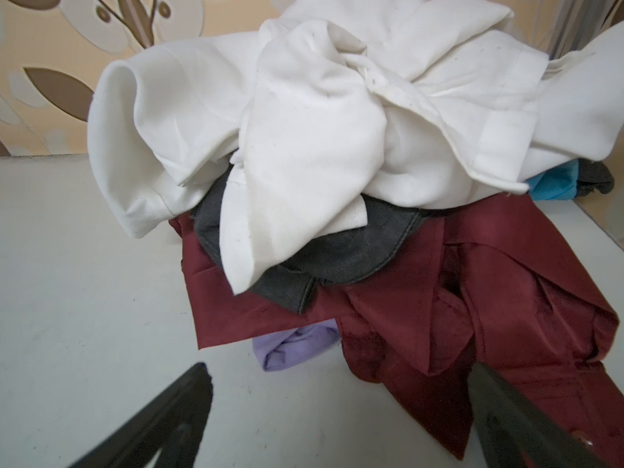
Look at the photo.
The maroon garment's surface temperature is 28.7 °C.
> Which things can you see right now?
White, dark grey, maroon, lilac and blue cloths, a pale surface, a patterned wall and two dark gripper fingers.
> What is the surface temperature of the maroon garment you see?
28.7 °C
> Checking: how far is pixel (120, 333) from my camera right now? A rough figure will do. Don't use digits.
Twenty-three centimetres
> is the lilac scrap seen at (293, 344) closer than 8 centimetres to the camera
Nope
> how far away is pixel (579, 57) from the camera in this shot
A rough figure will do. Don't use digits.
Twelve centimetres
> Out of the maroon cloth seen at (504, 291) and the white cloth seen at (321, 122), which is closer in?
The white cloth
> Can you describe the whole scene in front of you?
A rumpled pile of clothes or fabric sits on a pale surface, with white cloth on top, dark grey beneath it and maroon at the bottom. Bits of lilac and bright blue peek out from the pile. Behind it is a cream wall covering with a brown and white leaf-like pattern, and two dark gripper fingers show at the bottom of the view.
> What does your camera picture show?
It shows a crumpled heap of white, dark grey, maroon, lilac and blue fabric on a pale surface, in front of a patterned wall.
